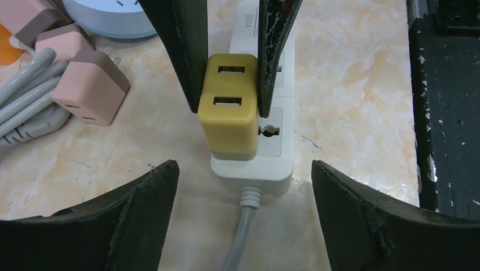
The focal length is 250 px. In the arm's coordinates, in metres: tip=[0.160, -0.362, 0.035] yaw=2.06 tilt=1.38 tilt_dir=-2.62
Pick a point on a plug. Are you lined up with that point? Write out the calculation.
Plug: at (228, 116)
Going straight down, the gripper lands at: (243, 167)
Gap right in the picture ≈ 0.002 m
Gap up in the picture ≈ 0.001 m
Picture right, in the arm's axes = (cos(yaw), sin(yaw)) = (cos(2.06), sin(2.06)) = (-0.470, 0.883)
Picture up, in the arm's axes = (-sin(yaw), cos(yaw)) = (-0.883, -0.470)
Move = gap right * picture right + gap up * picture up = 0.002 * (-0.470, 0.883) + 0.001 * (-0.883, -0.470) = (-0.002, 0.001) m
Target = tip + move = (0.160, -0.362) + (-0.002, 0.001) = (0.158, -0.361) m
Length of the move = sqrt((-0.002)^2 + 0.001^2) = 0.002 m
Lined up (within 0.02 m)? 0.002 < 0.02, so yes
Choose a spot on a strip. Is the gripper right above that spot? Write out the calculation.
Strip: at (281, 146)
Going straight down, the gripper lands at: (243, 167)
Gap right in the picture ≈ 0.023 m
Gap up in the picture ≈ 0.008 m
Picture right, in the arm's axes = (cos(yaw), sin(yaw)) = (cos(2.06), sin(2.06)) = (-0.470, 0.883)
Picture up, in the arm's axes = (-sin(yaw), cos(yaw)) = (-0.883, -0.470)
Move = gap right * picture right + gap up * picture up = 0.023 * (-0.470, 0.883) + 0.008 * (-0.883, -0.470) = (-0.018, 0.017) m
Target = tip + move = (0.160, -0.362) + (-0.018, 0.017) = (0.142, -0.345) m
Length of the move = sqrt((-0.018)^2 + 0.017^2) = 0.025 m
Lined up (within 0.02 m)? 0.025 >= 0.02, so no
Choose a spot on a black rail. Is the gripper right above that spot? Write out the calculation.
Black rail: at (445, 107)
Going straight down, the gripper lands at: (243, 167)
Gap right in the picture ≈ 0.143 m
Gap up in the picture ≈ 0.046 m
Picture right, in the arm's axes = (cos(yaw), sin(yaw)) = (cos(2.06), sin(2.06)) = (-0.470, 0.883)
Picture up, in the arm's axes = (-sin(yaw), cos(yaw)) = (-0.883, -0.470)
Move = gap right * picture right + gap up * picture up = 0.143 * (-0.470, 0.883) + 0.046 * (-0.883, -0.470) = (-0.108, 0.105) m
Target = tip + move = (0.160, -0.362) + (-0.108, 0.105) = (0.052, -0.257) m
Length of the move = sqrt((-0.108)^2 + 0.105^2) = 0.151 m
Lined up (within 0.02 m)? 0.151 >= 0.02, so no
